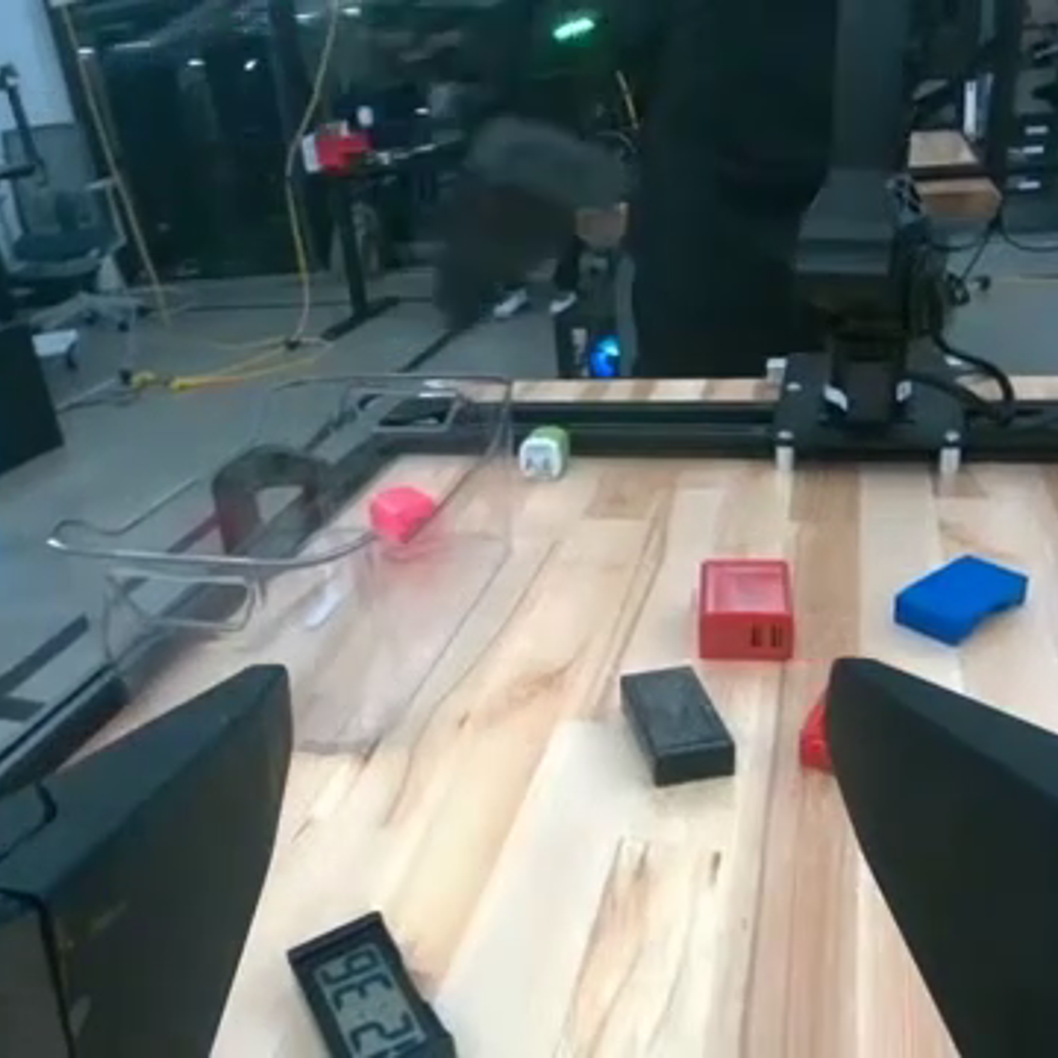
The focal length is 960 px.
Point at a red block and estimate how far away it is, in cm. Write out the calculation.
Position in the image: (745, 583)
Edges: (700, 609), (789, 609)
Span in the image = 789 − 700 = 89 px
Physical span ≈ 4.3 cm
Distance = focal length × physical span / span in the image = 960 × 4.3 / 89 = 46.4 cm
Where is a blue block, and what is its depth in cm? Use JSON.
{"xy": [971, 589], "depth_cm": 48.1}
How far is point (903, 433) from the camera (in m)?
0.655
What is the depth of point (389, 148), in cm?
456.4
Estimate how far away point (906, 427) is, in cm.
65.9
